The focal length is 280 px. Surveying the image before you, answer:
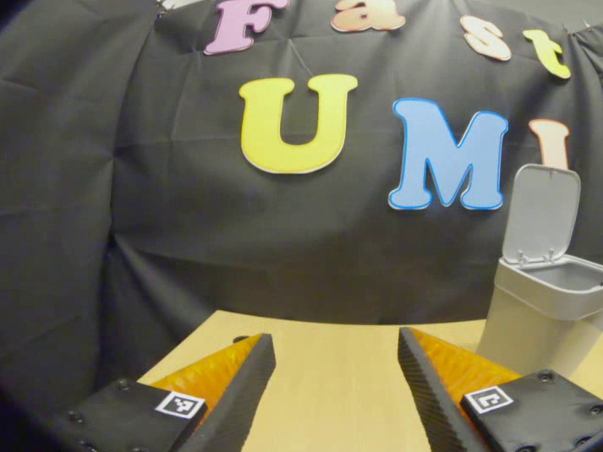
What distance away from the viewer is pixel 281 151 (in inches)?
24.86

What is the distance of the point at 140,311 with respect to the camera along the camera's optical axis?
2.712 ft

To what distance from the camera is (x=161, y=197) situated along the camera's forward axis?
718mm

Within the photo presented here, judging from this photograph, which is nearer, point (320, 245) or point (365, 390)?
point (365, 390)

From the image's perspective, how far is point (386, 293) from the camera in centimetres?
65.7

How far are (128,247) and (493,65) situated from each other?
1.268m

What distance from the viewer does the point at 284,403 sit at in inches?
15.48

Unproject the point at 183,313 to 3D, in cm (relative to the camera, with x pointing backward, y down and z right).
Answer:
(-79.0, 32.6, -39.4)

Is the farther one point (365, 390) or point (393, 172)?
point (393, 172)

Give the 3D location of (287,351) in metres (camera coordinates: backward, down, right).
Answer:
(-0.574, 0.332, -0.040)

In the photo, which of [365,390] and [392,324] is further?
[392,324]

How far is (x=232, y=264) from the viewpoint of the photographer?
71.3 cm

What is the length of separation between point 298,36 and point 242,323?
0.903 m

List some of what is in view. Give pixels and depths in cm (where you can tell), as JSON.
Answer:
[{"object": "open bin", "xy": [552, 310]}, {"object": "wooden worktop", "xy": [341, 377], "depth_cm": 47.3}]

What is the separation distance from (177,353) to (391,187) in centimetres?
67.0

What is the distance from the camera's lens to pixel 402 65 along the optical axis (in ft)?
1.740

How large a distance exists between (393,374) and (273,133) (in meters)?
0.683

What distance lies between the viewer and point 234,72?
0.615 m
